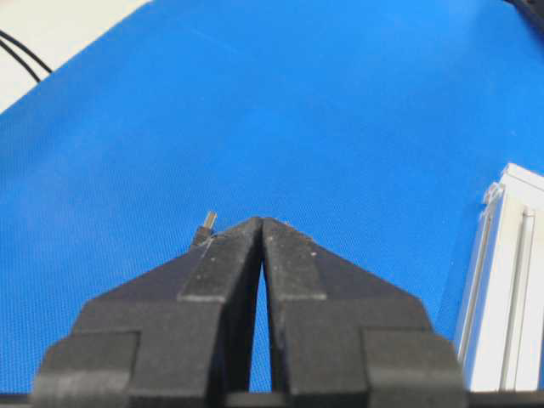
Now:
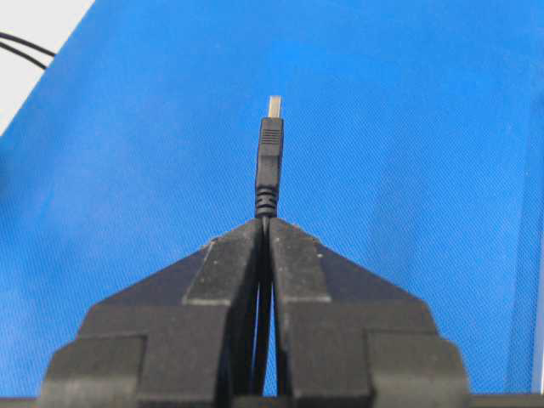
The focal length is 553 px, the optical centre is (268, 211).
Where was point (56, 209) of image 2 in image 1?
[19, 202]
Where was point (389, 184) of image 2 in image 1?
[332, 246]
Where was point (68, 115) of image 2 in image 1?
[51, 123]
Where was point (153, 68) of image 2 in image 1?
[140, 103]
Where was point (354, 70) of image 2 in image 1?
[319, 146]
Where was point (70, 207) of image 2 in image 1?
[32, 203]
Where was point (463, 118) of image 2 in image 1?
[405, 205]
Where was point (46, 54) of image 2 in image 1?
[43, 68]
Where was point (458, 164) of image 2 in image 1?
[395, 242]
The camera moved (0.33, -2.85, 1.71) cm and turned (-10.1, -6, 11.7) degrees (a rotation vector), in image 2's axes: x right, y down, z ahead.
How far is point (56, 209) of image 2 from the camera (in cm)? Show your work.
In image 1: (19, 202)
Lens distortion: small
Corrected for the turn = (19, 202) rotated by (10.1, 6, -11.7) degrees = (77, 150)
Disparity in y = 150 - 209 = -59 px
Pixels from centre = 150 - 211 = -61 px
Depth = (focal length · move down - pixels from centre · move ahead) / disparity = (553 · (-2.85) - (-61) · 1.71) / (-59) = (-1576.05 - (-104.31)) / (-59) = -1471.74 / (-59) = 24.9 cm
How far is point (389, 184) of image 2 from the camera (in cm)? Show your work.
In image 1: (332, 246)
Lens distortion: small
Corrected for the turn = (332, 246) rotated by (10.1, 6, -11.7) degrees = (388, 128)
Disparity in y = 128 - 184 = -56 px
Pixels from centre = 128 - 211 = -83 px
Depth = (focal length · move down - pixels from centre · move ahead) / disparity = (553 · (-2.85) - (-83) · 1.71) / (-56) = (-1576.05 - (-141.93)) / (-56) = -1434.12 / (-56) = 25.6 cm
